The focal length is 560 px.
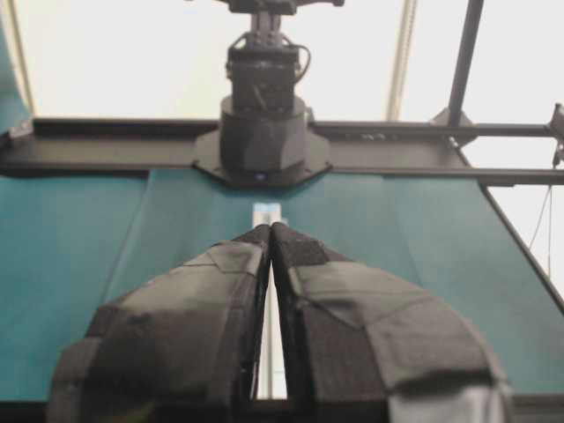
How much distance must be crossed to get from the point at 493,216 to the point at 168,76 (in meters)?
1.174

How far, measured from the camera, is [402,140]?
0.806 meters

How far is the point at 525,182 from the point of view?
696mm

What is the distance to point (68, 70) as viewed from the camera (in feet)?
5.222

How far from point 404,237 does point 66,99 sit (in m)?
1.341

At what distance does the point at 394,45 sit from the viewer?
1565 mm

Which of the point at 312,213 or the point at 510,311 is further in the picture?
the point at 312,213

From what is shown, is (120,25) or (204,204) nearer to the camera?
(204,204)

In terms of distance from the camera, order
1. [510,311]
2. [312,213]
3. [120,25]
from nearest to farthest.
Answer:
[510,311]
[312,213]
[120,25]

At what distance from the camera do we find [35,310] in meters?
0.463

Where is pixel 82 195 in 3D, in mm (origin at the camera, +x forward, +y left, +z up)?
(642, 217, 15)

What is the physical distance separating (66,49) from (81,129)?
87.8cm

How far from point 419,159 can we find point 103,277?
444 mm

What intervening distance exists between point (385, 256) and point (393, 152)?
0.271 metres

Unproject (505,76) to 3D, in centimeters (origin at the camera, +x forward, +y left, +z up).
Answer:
(162.0, -67.8, 38.2)

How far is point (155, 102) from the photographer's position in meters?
1.627

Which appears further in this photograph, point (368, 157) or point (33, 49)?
point (33, 49)

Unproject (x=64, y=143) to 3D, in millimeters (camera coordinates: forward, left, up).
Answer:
(773, 285, 89)

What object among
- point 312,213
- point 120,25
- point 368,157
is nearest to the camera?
point 312,213

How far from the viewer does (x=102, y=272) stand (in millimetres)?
509

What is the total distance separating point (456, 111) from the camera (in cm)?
90.5

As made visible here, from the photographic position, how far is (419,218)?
0.607 metres

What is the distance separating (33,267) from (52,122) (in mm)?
352
